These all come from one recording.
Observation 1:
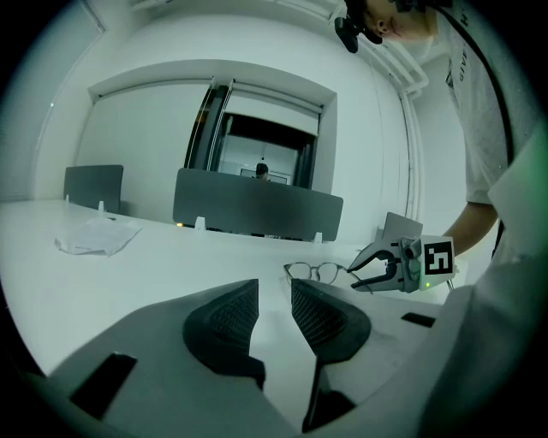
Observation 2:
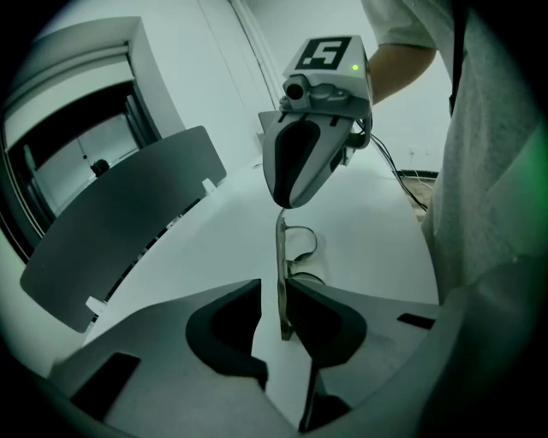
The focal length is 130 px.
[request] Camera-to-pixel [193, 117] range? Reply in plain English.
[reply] Estimated at 0.447 m.
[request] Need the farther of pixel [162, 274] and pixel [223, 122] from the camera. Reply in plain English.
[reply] My answer is pixel [223, 122].
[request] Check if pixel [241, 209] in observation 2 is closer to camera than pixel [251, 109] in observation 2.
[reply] Yes
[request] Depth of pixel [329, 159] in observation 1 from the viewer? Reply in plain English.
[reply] Close to 0.764 m.
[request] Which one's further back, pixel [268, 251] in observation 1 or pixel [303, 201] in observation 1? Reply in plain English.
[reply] Pixel [303, 201] in observation 1 is the more distant one.
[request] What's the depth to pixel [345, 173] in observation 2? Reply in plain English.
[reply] Around 0.295 m.
